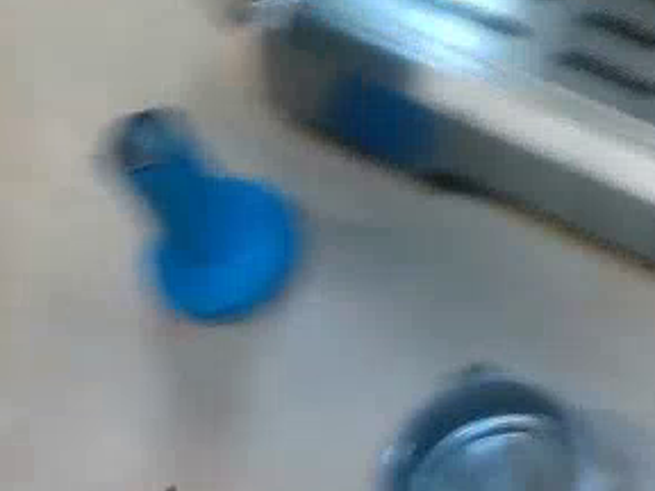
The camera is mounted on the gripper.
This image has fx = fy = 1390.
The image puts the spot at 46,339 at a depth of 18.9 in.
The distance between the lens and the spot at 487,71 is 15.9 in.
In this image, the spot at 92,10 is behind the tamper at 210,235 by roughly 4.6 in.
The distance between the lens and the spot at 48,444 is 18.0 in.
